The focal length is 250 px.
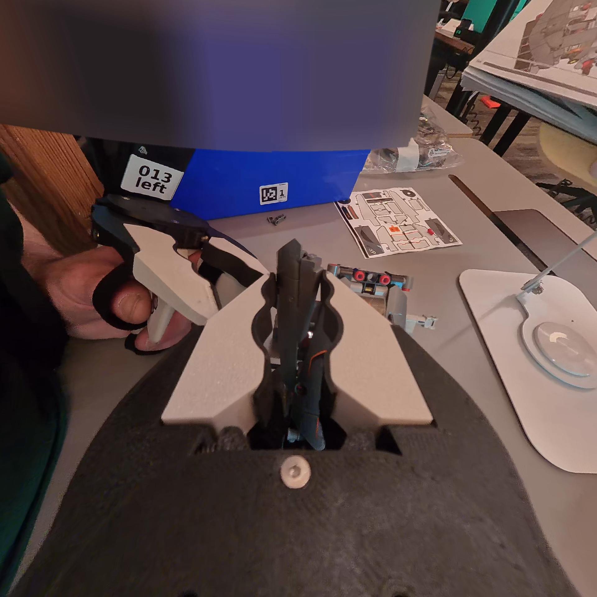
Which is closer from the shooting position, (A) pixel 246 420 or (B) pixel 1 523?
(A) pixel 246 420

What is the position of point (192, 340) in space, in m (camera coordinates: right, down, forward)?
(-0.036, 0.014, 0.086)

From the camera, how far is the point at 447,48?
75.79 inches

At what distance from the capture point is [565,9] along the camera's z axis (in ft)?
0.634

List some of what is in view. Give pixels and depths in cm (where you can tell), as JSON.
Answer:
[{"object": "sticker sheet", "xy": [397, 223], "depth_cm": 38.9}, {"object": "blue bin", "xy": [268, 181], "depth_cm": 32.8}, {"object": "parts bag", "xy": [413, 155]}, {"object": "white book stand", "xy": [533, 355], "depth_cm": 26.7}, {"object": "instruction book", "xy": [549, 48], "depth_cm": 19.4}]

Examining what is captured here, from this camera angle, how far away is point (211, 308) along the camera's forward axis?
4.70 inches

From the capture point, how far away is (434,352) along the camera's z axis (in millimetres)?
268

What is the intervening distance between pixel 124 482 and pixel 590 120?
331mm

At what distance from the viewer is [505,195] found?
0.467 meters

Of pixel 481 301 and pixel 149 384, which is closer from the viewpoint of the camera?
pixel 149 384

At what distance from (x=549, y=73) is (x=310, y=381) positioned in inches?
11.48

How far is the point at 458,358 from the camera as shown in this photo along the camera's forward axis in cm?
26.6

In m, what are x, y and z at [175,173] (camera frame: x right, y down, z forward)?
(-0.100, -0.102, 0.204)

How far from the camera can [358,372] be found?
75mm

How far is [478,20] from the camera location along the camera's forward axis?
1982mm

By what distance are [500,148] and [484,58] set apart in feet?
7.868

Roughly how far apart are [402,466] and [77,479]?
66mm

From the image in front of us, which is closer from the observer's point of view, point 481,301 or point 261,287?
point 261,287
